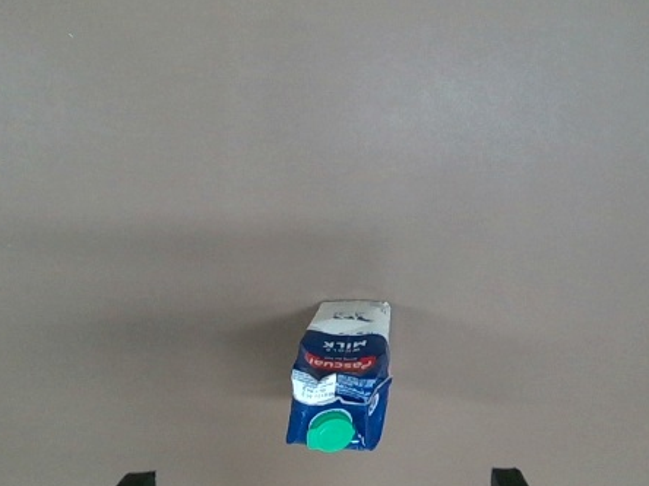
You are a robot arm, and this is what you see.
### Is the separation between the dark blue milk carton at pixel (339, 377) and the tool tip below 10 cm?
no

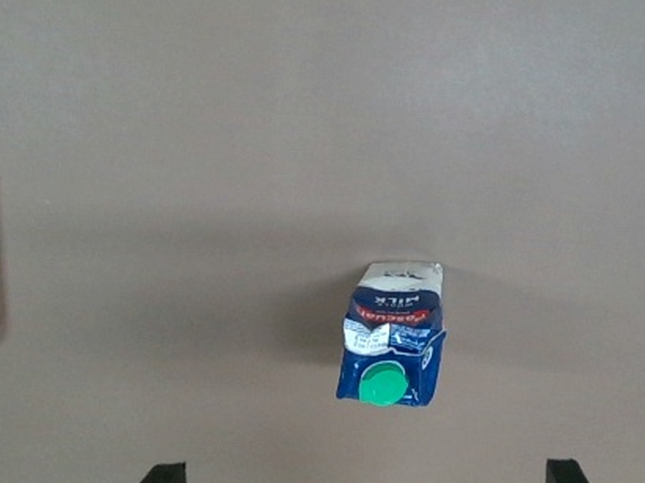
### Is the separation between the dark blue milk carton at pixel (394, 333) and the tool tip below 13 cm?
no

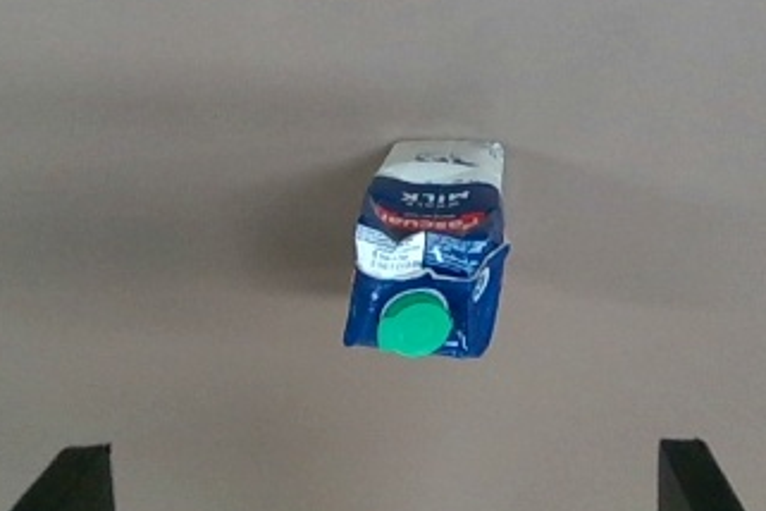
### Is the separation between the dark blue milk carton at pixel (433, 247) and the tool tip below 50 cm?
yes

